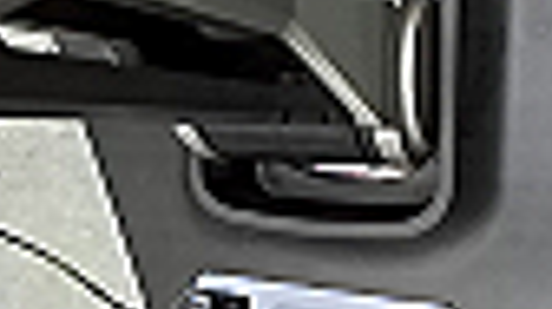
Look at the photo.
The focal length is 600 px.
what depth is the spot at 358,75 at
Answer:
The depth is 32.5 centimetres.
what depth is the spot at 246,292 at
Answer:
The depth is 48.2 centimetres.
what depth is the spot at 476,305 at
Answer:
The depth is 37.8 centimetres.
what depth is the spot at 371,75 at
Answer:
The depth is 33.3 centimetres.
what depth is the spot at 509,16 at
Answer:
The depth is 37.8 centimetres.
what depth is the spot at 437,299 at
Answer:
The depth is 39.3 centimetres.
